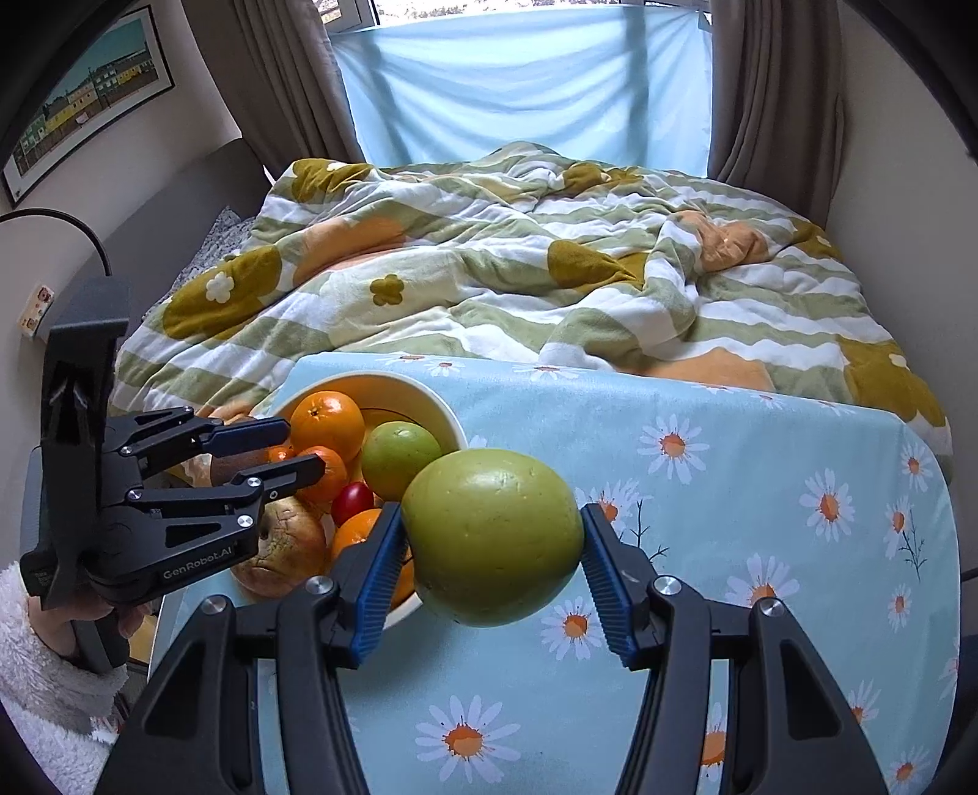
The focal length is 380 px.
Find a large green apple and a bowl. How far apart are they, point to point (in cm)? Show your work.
Large green apple: pixel (494, 528), depth ~ 8.8 cm
Bowl: pixel (385, 395), depth ~ 27.8 cm
Offset in the image plane ~ 9.1 cm
Depth offset = 27.8 - 8.8 = 19.0 cm
Distance = sqrt(offset in the image plane**2 + depth offset**2) = sqrt(9.1**2 + 19.0**2) = 21.1 cm
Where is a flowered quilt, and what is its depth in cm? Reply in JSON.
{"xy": [531, 255], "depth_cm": 61.1}
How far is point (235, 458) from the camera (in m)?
0.216
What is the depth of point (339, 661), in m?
0.061
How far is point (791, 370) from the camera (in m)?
0.413
